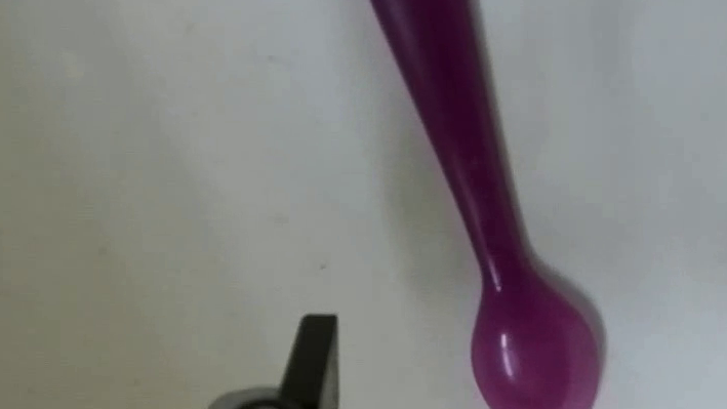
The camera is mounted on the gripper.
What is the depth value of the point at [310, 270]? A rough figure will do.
20 centimeters
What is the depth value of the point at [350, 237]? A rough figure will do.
19 centimeters
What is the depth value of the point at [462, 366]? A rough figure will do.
21 centimeters
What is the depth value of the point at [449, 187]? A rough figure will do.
19 centimeters
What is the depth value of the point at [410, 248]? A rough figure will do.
19 centimeters
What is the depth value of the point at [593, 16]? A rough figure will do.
18 centimeters
